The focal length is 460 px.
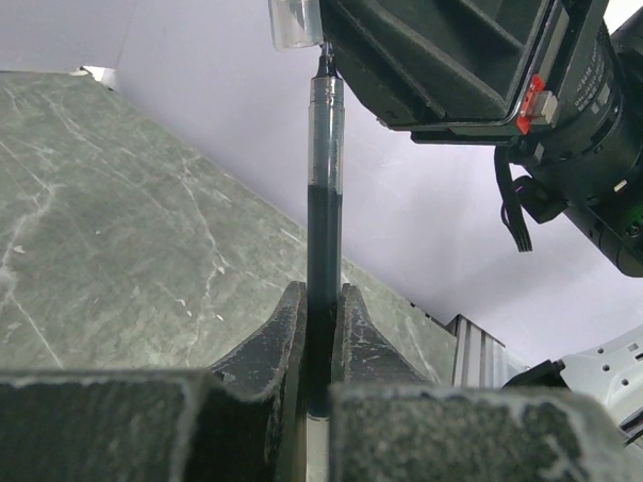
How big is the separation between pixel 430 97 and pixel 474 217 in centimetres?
56.3

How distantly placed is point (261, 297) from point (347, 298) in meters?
0.424

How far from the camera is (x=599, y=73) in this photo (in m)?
0.179

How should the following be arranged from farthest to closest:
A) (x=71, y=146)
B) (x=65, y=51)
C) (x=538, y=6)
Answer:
(x=65, y=51) > (x=71, y=146) > (x=538, y=6)

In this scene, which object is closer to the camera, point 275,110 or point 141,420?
point 141,420

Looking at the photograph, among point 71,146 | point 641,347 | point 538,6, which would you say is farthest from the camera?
point 71,146

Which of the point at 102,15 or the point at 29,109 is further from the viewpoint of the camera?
the point at 102,15

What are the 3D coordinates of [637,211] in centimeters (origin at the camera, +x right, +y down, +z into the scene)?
(16.8, -1.6, 23.3)

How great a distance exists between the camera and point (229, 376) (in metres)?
0.078

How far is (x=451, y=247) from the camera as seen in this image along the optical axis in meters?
0.704

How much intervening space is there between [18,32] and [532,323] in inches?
33.16

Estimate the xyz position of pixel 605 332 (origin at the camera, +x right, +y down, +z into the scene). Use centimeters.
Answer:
(43.4, 14.0, 67.3)

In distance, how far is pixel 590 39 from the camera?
0.154m

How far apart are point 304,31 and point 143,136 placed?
0.620m

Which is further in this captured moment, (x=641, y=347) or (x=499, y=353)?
(x=499, y=353)

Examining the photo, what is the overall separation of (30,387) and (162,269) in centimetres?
48.0

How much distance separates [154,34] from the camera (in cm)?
74.7

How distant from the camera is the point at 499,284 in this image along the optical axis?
70.0 centimetres

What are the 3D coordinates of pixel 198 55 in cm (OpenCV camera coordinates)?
(-19.2, -29.2, 73.4)

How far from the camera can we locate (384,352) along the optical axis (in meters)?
0.089

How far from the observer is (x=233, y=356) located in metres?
0.089

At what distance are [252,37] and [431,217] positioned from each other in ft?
1.256

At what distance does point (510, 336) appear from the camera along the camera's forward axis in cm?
72.5
